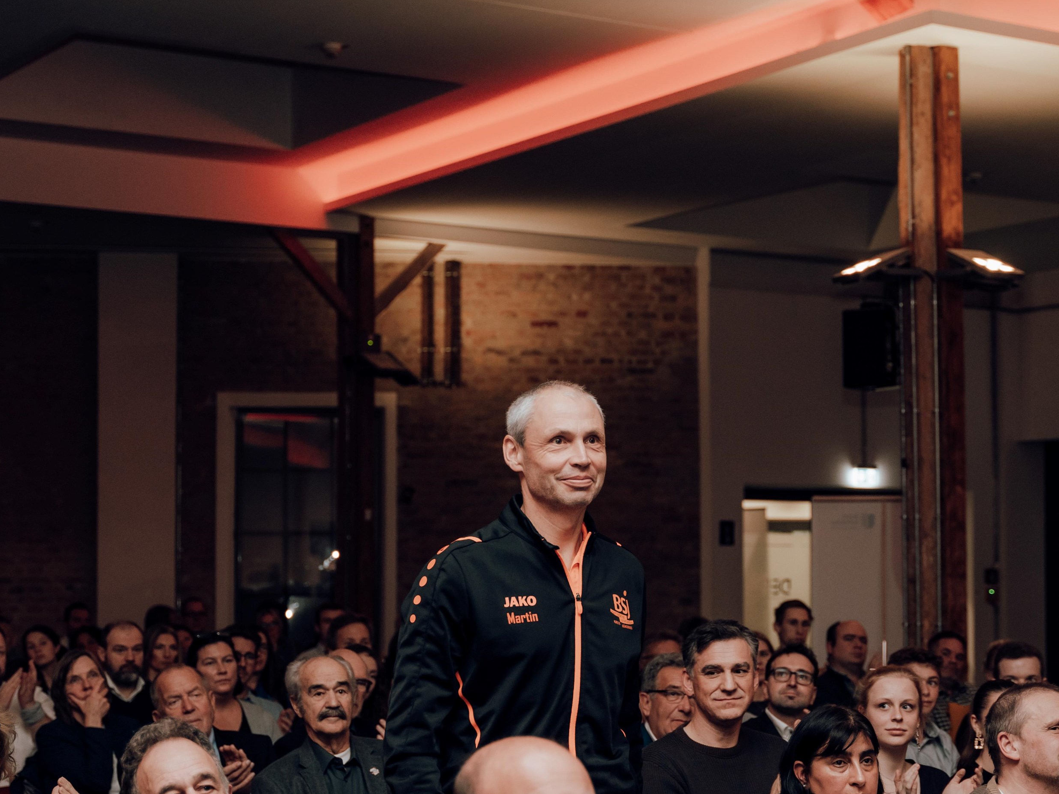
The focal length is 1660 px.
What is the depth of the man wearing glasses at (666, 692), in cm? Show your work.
Endpoints: (656, 655), (671, 733)
True size ≈ 24.6 cm
Size in pixels = √((671 - 656)² + (733 - 655)²) = 79 px
Distance from the camera = focal length · true size / size in pixels = 1660 · 24.6 / 79 = 516.9 cm
